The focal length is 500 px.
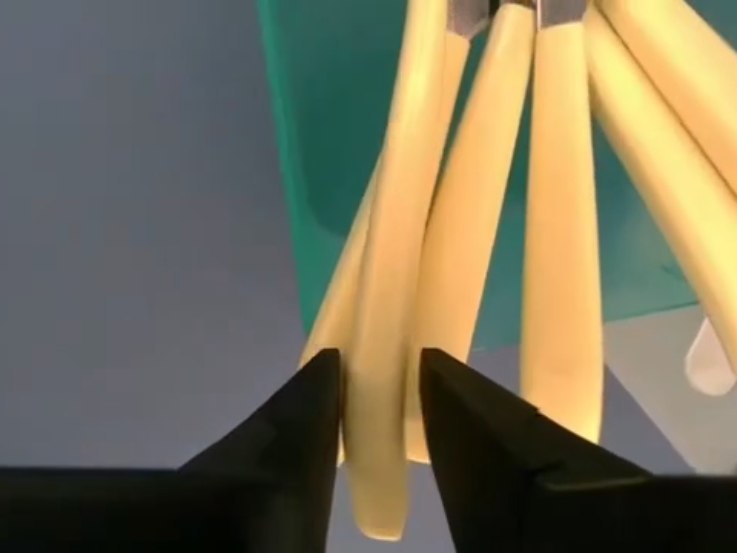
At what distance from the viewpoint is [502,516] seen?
68mm

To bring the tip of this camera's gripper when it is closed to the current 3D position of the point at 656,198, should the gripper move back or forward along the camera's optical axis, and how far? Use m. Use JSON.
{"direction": "forward", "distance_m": 0.022}

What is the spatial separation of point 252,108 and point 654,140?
113mm

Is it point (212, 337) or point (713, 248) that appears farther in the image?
point (212, 337)

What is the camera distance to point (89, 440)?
0.659 feet

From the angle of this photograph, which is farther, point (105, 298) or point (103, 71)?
point (105, 298)

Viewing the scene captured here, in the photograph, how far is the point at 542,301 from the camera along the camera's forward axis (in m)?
0.12

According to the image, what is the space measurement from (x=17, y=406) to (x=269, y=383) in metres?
0.10

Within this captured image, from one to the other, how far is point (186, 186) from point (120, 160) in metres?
0.02

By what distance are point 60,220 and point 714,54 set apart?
18.9cm

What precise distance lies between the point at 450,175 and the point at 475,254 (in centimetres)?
2.1

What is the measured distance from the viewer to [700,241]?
12.8 cm

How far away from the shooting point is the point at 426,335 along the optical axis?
0.13m

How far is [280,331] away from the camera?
0.20 m

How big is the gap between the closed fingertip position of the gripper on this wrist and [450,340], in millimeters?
26

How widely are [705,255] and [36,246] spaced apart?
197 mm

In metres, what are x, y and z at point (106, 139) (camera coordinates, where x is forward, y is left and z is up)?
(0.149, 0.082, 0.043)

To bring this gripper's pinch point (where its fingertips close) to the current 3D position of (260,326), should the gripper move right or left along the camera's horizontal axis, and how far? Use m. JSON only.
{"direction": "left", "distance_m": 0.045}

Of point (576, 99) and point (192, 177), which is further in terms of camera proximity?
point (192, 177)

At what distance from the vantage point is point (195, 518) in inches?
1.38

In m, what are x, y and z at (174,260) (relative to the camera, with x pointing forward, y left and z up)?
(0.173, 0.070, 0.006)

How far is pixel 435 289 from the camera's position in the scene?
12.6cm

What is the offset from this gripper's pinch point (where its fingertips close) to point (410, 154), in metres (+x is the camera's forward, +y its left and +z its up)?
(0.003, -0.008, 0.048)

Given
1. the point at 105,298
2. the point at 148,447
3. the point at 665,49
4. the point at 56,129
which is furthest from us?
the point at 148,447

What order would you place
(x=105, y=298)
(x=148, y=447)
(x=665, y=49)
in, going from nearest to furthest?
(x=665, y=49) → (x=105, y=298) → (x=148, y=447)

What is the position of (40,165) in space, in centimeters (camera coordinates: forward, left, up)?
(14.8, 10.3, 3.5)

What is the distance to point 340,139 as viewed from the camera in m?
0.17
